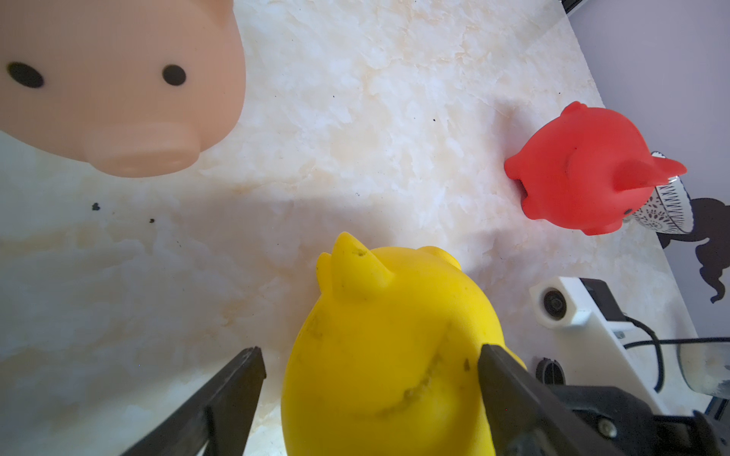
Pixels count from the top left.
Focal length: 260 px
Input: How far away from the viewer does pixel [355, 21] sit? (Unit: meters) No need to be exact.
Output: 0.26 meters.
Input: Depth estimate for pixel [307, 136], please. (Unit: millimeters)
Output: 201 millimeters.
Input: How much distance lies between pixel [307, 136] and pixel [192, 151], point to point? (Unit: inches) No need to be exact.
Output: 4 inches.
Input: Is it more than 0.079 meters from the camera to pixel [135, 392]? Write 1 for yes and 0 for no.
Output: 1
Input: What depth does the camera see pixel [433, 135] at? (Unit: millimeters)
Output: 264 millimeters.
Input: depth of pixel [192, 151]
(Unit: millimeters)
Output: 113 millimeters.
